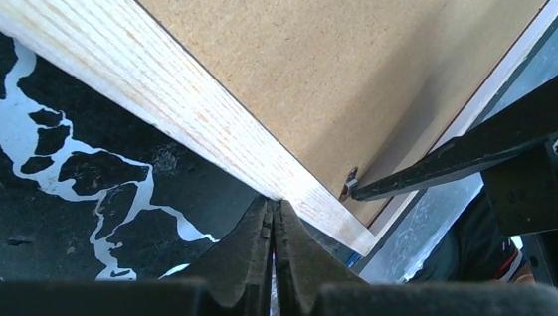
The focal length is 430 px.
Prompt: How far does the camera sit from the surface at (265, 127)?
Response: Depth: 128 mm.

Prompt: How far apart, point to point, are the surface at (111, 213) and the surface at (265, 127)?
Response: roughly 50 mm

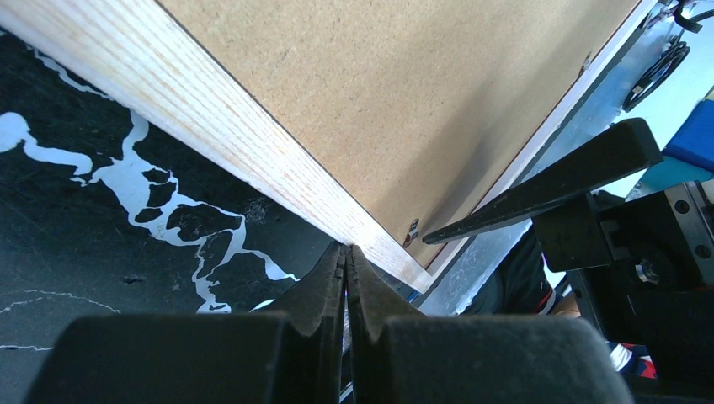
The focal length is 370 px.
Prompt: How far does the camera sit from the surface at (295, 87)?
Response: Depth: 94 mm.

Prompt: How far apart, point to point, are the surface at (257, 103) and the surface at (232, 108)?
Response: roughly 7 mm

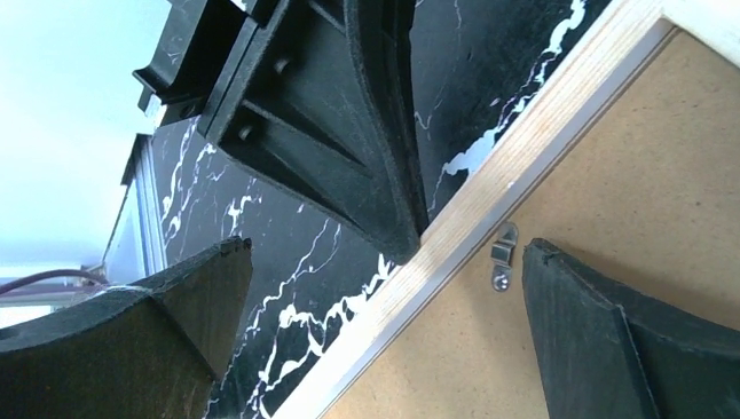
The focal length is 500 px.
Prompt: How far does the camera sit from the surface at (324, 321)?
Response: Depth: 264 mm.

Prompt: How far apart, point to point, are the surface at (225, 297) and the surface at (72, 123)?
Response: roughly 545 mm

